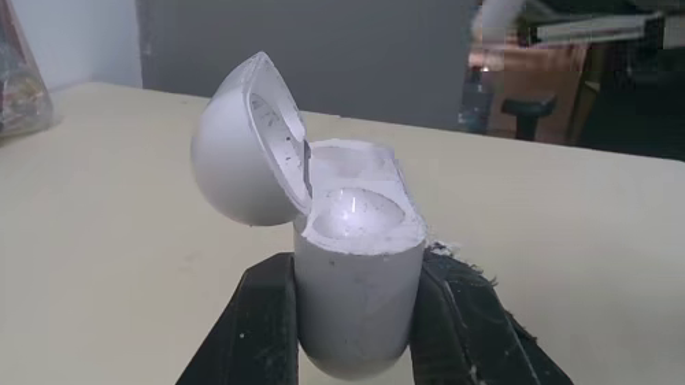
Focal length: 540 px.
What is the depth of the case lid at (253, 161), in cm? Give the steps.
Physical size ≈ 2.4 cm
Opposite edges: (223, 82), (276, 223)
Apparent size = sqrt((276 - 223)^2 + (223 - 82)^2) = 151 px
Depth = focal length * physical size / apparent size = 540 * 2.4 / 151 = 8.6 cm
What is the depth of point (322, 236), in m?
0.079
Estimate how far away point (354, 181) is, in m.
0.091
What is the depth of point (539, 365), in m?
0.065
